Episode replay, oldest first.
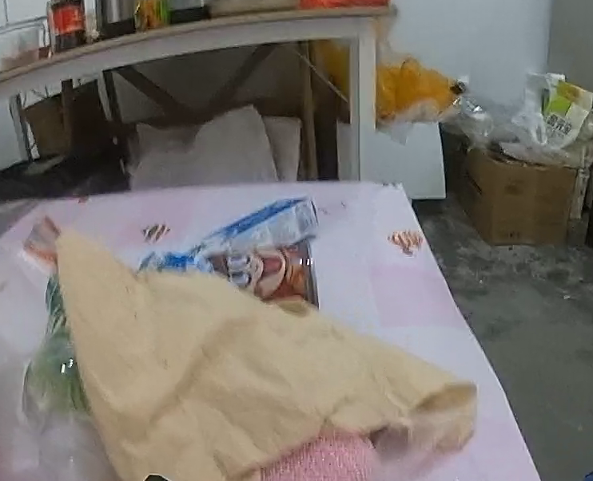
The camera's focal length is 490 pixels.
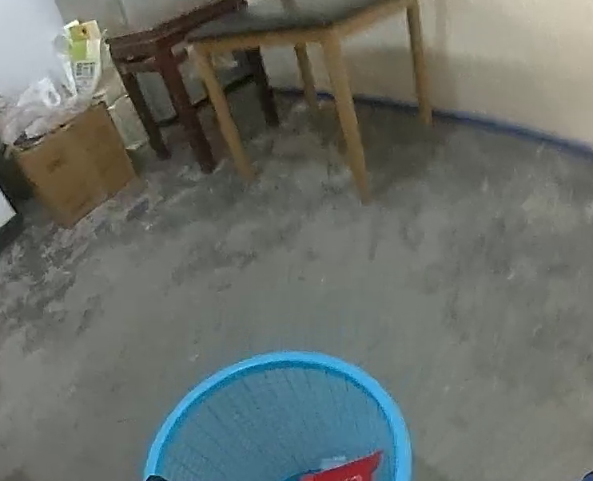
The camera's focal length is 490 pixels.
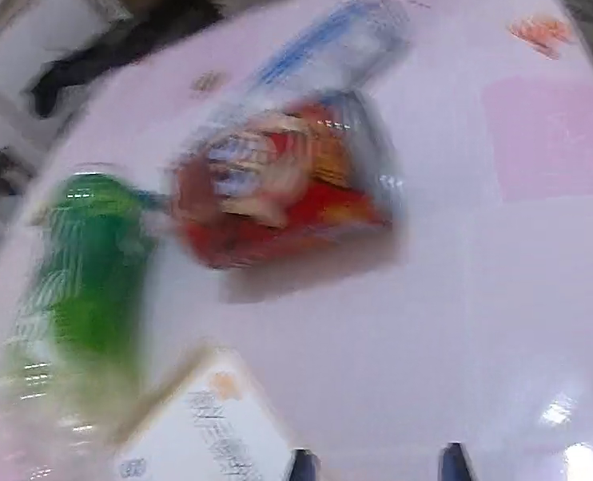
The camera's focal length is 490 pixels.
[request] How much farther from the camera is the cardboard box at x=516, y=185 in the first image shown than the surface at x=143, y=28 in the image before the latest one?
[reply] 27.2 centimeters
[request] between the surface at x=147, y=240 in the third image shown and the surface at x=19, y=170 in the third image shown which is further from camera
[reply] the surface at x=19, y=170 in the third image shown
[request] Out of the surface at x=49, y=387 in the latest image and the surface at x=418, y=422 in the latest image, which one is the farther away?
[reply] the surface at x=49, y=387 in the latest image
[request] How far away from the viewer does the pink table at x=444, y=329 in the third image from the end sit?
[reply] 35.6 centimeters
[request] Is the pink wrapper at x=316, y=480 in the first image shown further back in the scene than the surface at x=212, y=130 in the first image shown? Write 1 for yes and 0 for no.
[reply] 0
